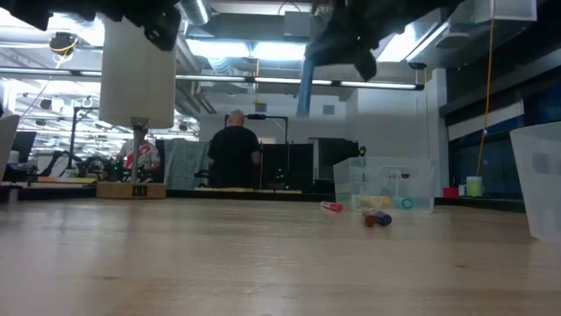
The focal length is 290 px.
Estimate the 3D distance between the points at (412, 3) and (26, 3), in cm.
47.1
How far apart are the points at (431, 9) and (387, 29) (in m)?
0.068
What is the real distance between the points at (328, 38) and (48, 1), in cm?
33.8
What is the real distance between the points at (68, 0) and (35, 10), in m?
0.071
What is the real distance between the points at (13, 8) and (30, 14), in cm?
1.6
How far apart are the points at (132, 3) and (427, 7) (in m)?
0.375
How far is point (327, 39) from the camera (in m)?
0.414
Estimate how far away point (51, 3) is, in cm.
31.3
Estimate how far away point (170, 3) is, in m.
0.294
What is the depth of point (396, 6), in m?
0.387
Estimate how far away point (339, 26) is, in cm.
41.3
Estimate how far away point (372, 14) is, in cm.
39.4
